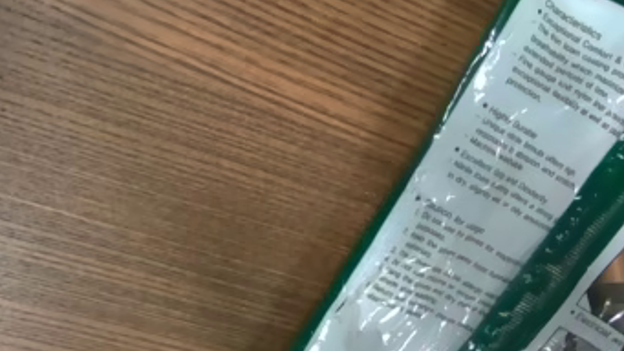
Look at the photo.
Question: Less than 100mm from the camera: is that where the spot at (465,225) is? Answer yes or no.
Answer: No.

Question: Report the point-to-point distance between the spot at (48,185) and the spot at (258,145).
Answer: Straight line: 66mm.

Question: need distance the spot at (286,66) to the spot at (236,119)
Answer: approx 22mm

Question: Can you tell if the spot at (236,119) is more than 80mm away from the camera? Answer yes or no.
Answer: Yes.

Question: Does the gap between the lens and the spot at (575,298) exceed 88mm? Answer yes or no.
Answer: Yes.

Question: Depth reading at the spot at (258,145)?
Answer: I'd estimate 185mm.

